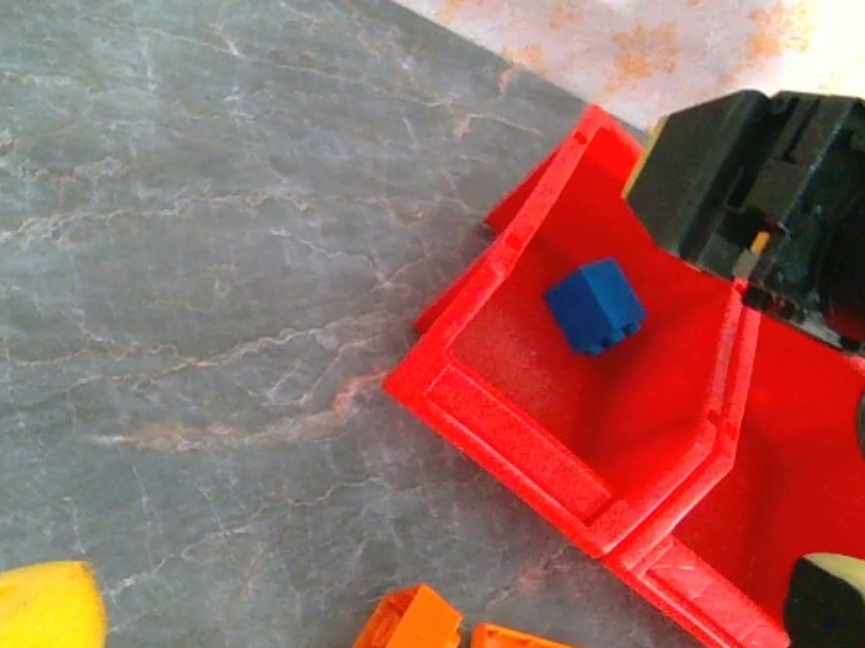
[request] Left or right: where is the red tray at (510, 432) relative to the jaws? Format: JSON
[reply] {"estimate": "right"}
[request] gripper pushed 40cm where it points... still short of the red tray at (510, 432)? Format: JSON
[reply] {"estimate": false}
